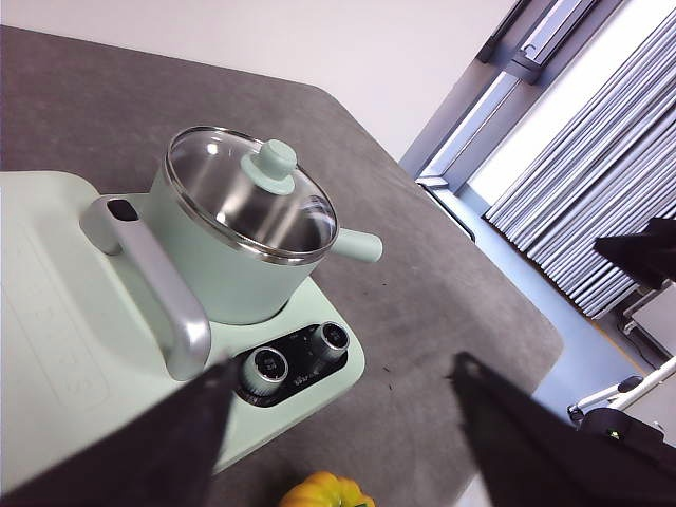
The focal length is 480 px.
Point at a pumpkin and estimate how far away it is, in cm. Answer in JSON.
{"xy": [322, 490], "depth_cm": 34.6}
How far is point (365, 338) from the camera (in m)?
0.585
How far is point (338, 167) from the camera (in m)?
0.882
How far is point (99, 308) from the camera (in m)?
0.313
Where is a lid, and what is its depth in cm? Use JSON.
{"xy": [245, 185], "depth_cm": 38.6}
